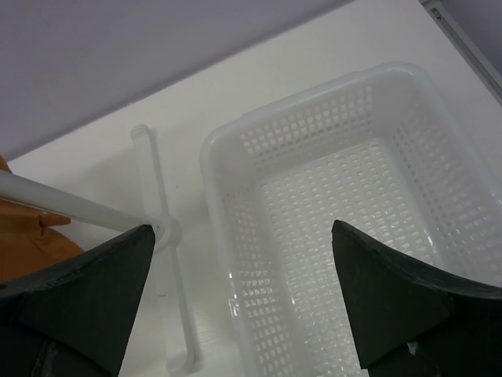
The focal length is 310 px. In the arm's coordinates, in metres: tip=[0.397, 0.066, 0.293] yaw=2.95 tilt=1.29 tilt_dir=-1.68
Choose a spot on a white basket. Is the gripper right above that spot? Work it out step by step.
White basket: pixel (366, 149)
Going straight down, the gripper lands at: (308, 287)
Offset right in the picture ~ 0.092 m
Offset up in the picture ~ 0.174 m
Picture right, in the arm's axes = (cos(yaw), sin(yaw)) = (cos(2.95), sin(2.95)) = (-0.982, 0.190)
Picture up, in the arm's axes = (-sin(yaw), cos(yaw)) = (-0.190, -0.982)
Move = offset right * picture right + offset up * picture up = 0.092 * (-0.982, 0.190) + 0.174 * (-0.190, -0.982) = (-0.123, -0.153) m
Goal = tip + move = (0.397, 0.066) + (-0.123, -0.153) = (0.274, -0.087) m
Length of the move = sqrt((-0.123)**2 + (-0.153)**2) = 0.196 m
Lined up (within 0.02 m)? 0.196 >= 0.02, so no
